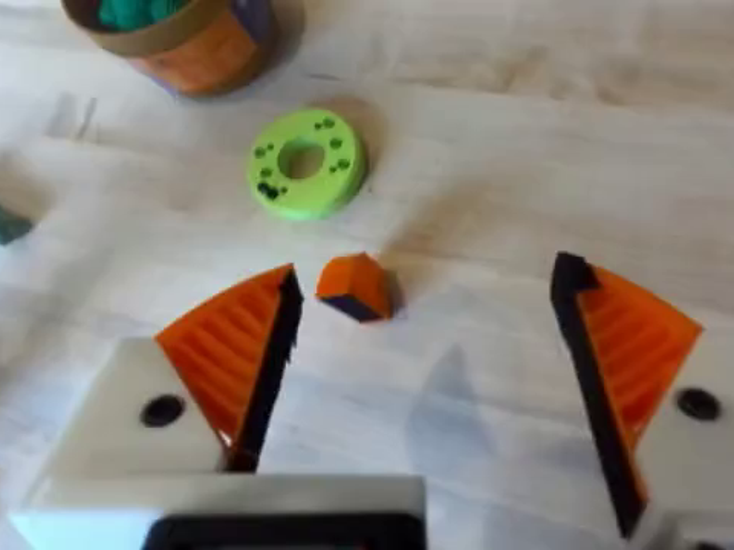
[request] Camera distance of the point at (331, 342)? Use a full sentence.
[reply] From where the picture was taken, the point at (331, 342) is about 39.3 cm away.
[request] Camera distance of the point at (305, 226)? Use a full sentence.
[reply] From where the picture was taken, the point at (305, 226) is about 42.3 cm away.
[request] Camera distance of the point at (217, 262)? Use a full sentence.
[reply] From where the picture was taken, the point at (217, 262) is about 43.6 cm away.
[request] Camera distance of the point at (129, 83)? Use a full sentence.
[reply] From where the picture was taken, the point at (129, 83) is about 51.6 cm away.
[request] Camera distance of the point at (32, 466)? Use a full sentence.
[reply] From where the picture was taken, the point at (32, 466) is about 43.4 cm away.
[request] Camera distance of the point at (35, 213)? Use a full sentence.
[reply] From where the picture was taken, the point at (35, 213) is about 50.2 cm away.
